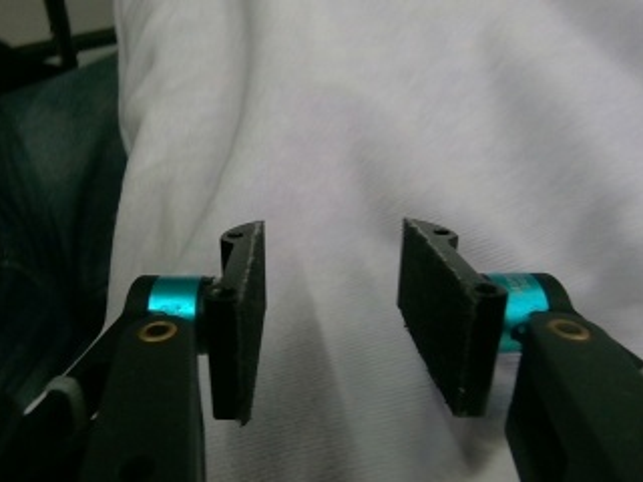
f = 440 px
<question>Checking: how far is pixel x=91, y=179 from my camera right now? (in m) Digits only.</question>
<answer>0.283</answer>
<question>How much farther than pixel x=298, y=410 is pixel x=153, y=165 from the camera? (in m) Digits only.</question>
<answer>0.044</answer>
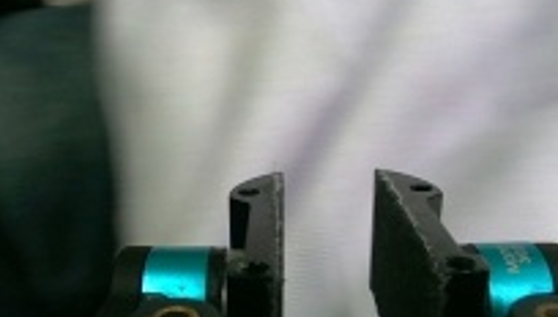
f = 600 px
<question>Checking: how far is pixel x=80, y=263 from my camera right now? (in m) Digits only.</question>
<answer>0.313</answer>
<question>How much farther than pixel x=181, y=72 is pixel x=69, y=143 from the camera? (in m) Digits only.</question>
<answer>0.106</answer>
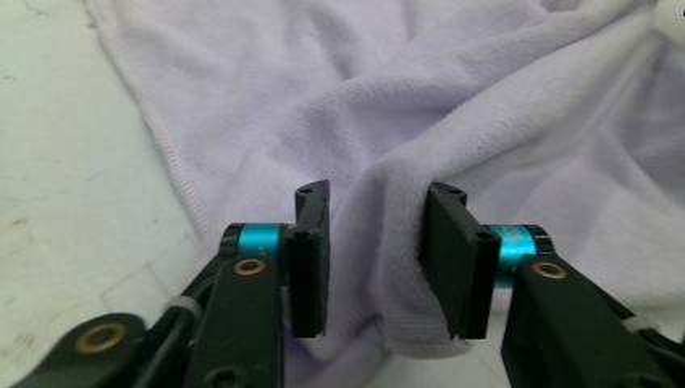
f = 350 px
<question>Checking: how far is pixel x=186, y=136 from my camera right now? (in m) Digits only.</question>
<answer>0.187</answer>
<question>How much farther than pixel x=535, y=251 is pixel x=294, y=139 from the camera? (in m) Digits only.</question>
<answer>0.102</answer>
